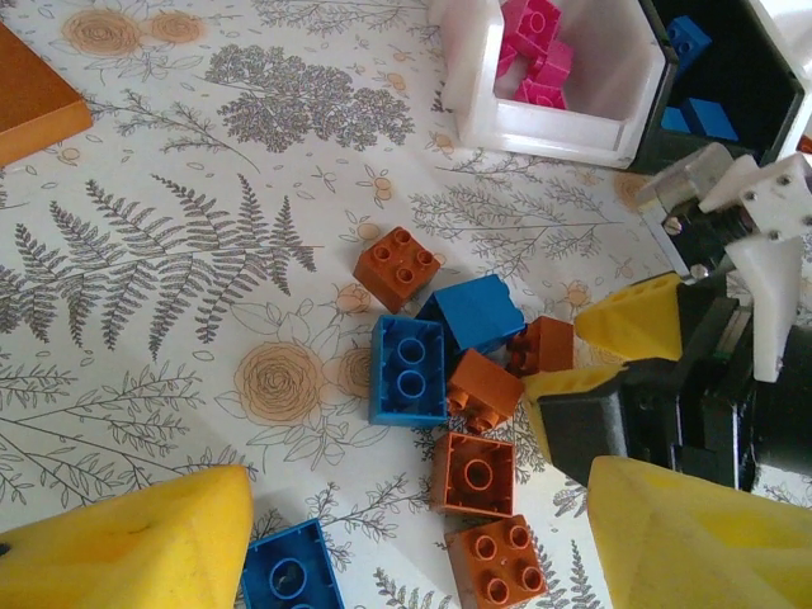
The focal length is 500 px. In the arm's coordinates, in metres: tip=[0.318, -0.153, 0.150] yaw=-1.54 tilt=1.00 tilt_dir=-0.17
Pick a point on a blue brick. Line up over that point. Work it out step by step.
Blue brick: at (292, 571)
Where the gripper would land: (331, 537)
Offset right in the picture ≈ -0.012 m
Offset up in the picture ≈ -0.012 m
Picture right, in the arm's axes = (cos(yaw), sin(yaw)) = (cos(-1.54), sin(-1.54)) = (0.031, -1.000)
Picture up, in the arm's axes = (-sin(yaw), cos(yaw)) = (1.000, 0.031)
Move = offset right × picture right + offset up × picture up = -0.012 × (0.031, -1.000) + (-0.012) × (1.000, 0.031) = (-0.012, 0.012) m
Goal = tip + move = (0.318, -0.153) + (-0.012, 0.012) = (0.306, -0.141) m
Length of the move = √((-0.012)² + 0.012²) = 0.017 m
Lined up before moving (within 0.02 m)? 0.017 < 0.02, so yes
